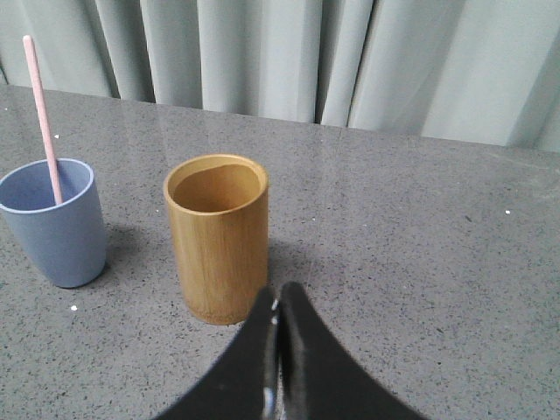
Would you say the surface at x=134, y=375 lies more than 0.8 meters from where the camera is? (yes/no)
No
